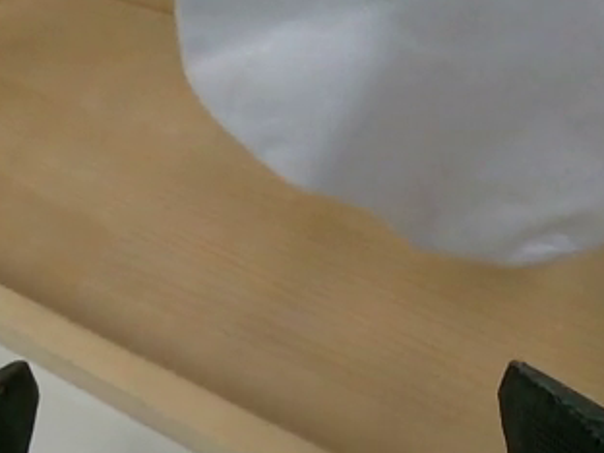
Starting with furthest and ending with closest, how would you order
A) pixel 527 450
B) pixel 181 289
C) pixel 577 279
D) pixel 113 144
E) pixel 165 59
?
1. pixel 165 59
2. pixel 113 144
3. pixel 181 289
4. pixel 577 279
5. pixel 527 450

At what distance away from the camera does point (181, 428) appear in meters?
0.291

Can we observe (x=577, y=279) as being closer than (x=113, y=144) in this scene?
Yes

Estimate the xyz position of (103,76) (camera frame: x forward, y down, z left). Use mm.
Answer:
(452, -88, 117)

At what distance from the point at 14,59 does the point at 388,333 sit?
0.296 metres

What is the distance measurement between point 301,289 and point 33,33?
0.259m

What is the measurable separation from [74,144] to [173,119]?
0.189 feet

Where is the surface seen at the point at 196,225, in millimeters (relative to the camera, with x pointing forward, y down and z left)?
(384, 0, 53)

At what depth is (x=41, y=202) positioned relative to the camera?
40.7 cm

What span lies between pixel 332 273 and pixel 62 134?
0.601 ft

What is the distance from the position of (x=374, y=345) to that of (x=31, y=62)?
0.283 metres

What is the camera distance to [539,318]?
33.1cm

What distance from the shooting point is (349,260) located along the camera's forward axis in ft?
1.183

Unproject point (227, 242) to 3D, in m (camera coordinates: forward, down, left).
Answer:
(0.376, 0.008, 0.037)

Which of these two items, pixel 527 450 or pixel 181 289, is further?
pixel 181 289

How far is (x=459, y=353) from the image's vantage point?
0.328 m

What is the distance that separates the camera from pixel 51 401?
0.346 m

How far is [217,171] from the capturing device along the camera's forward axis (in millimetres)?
401

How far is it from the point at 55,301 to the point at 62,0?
22.2cm

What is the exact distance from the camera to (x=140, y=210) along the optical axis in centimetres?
39.5

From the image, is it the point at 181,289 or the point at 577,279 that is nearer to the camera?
the point at 577,279

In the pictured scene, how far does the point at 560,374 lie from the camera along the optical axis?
0.316m

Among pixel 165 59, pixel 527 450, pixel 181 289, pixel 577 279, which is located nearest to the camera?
pixel 527 450
